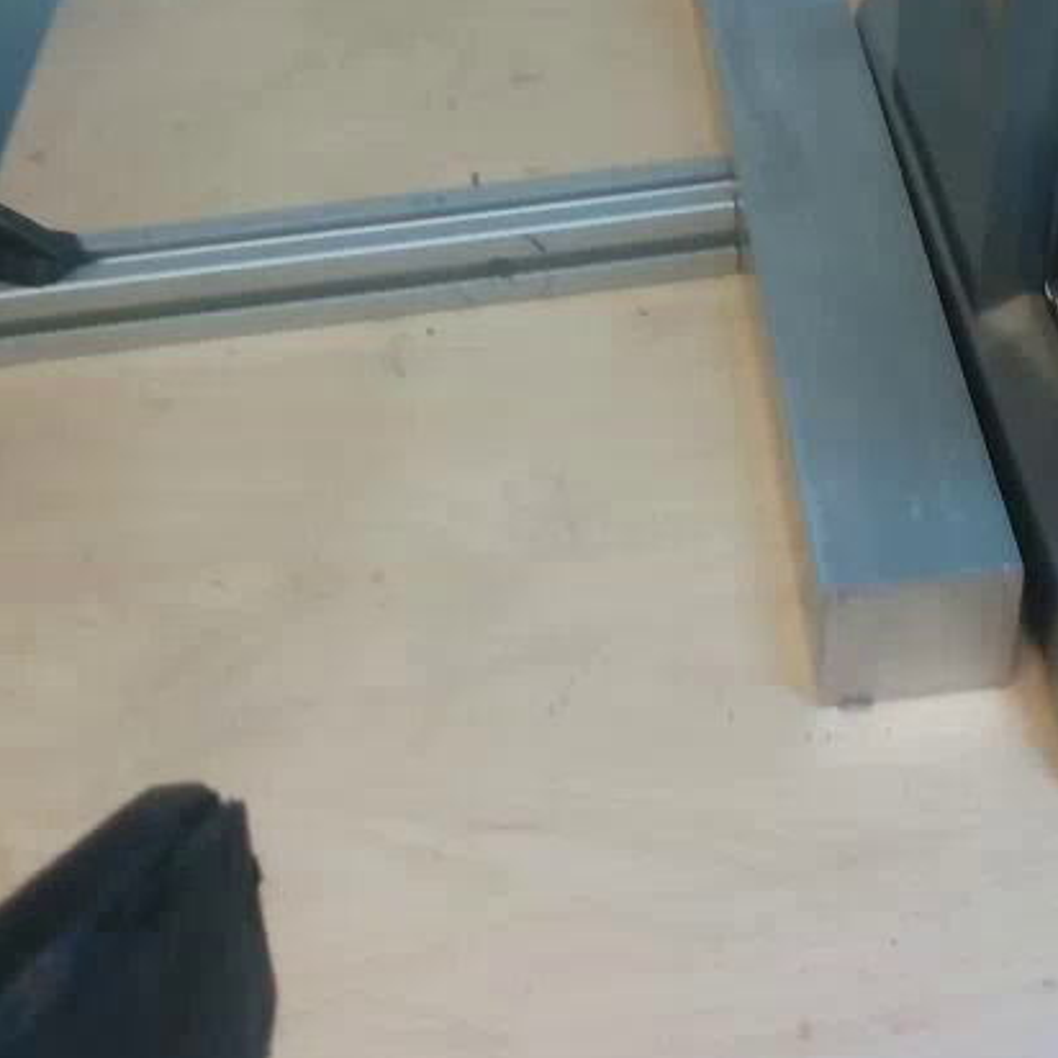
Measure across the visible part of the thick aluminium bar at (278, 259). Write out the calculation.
Physical size ≈ 4.0 cm
Opposite edges: (273, 215), (287, 327)
Size in pixels = √((287 − 273)² + (327 − 215)²) = 113 px
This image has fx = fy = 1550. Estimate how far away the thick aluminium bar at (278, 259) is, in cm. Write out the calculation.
Distance = focal length × physical size / size in pixels = 1550 × 4.0 / 113 = 54.9 cm
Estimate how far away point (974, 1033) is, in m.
0.355
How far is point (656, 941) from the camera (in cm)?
37.5
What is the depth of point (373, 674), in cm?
43.7
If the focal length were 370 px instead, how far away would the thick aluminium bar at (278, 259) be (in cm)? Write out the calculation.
Distance = focal length × physical size / size in pixels = 370 × 4.0 / 113 = 13.1 cm
